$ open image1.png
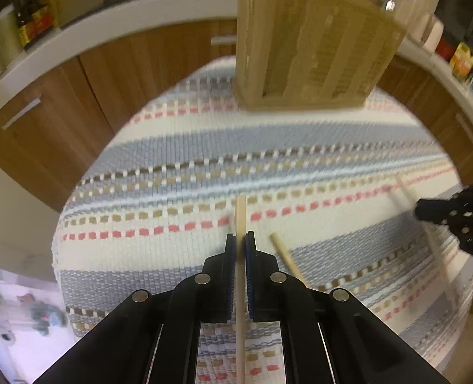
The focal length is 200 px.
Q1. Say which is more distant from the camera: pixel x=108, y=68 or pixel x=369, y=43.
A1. pixel x=108, y=68

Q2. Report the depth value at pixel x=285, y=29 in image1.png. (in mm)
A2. 118 mm

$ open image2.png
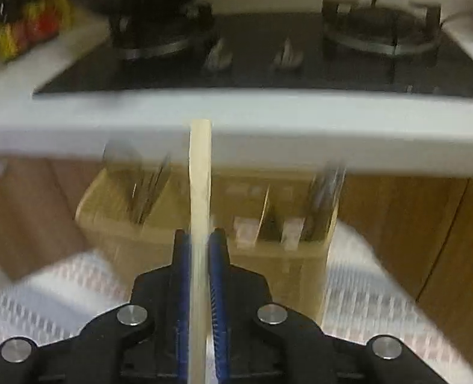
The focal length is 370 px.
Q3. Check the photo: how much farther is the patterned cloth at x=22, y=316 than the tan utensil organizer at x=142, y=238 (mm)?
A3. 111 mm

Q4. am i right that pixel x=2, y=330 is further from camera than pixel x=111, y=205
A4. yep

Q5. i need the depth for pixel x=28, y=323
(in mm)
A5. 354 mm

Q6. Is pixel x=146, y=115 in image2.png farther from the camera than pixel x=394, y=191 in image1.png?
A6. yep

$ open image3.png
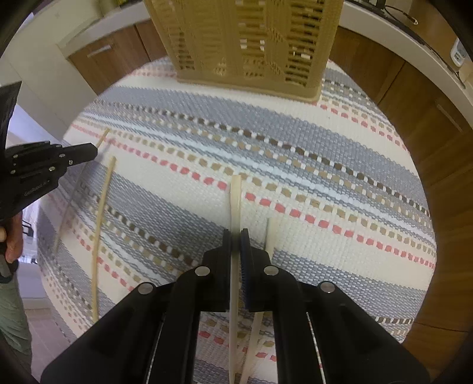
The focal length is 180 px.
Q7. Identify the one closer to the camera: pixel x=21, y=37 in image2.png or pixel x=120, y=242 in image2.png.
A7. pixel x=120, y=242 in image2.png

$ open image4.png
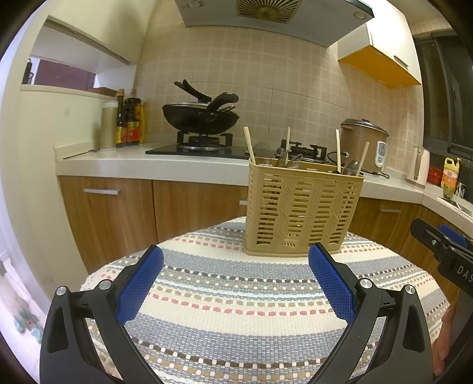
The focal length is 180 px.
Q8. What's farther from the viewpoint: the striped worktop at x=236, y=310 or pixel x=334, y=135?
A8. pixel x=334, y=135

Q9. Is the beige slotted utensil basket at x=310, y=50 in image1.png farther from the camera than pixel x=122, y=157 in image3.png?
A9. nope

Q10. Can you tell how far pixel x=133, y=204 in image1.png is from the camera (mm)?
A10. 158 mm

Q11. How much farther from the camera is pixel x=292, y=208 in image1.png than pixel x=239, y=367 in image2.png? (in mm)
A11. 92 mm

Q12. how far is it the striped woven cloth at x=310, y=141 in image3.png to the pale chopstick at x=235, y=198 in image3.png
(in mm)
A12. 90 mm

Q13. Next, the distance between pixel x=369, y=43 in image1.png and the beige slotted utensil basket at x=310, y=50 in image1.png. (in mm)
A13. 73 mm

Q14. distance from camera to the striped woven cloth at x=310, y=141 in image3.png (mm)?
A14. 160 mm

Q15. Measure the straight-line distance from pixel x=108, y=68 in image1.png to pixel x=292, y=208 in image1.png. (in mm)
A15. 364 mm

